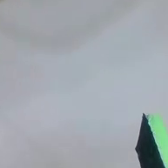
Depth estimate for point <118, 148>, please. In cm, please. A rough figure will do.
53
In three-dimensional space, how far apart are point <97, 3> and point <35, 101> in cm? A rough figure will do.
21
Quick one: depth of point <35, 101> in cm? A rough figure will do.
53
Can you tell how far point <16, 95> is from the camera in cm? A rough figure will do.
53
